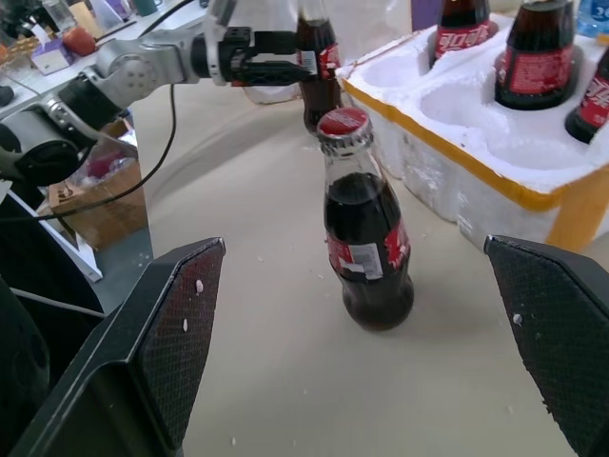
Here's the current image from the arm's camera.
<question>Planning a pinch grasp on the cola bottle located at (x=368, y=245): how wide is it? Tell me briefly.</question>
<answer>The real-world width of the cola bottle located at (x=368, y=245) is close to 1.8 inches.</answer>
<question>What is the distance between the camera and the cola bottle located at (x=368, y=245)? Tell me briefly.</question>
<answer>In this image, the depth of the cola bottle located at (x=368, y=245) is roughly 9.0 inches.</answer>
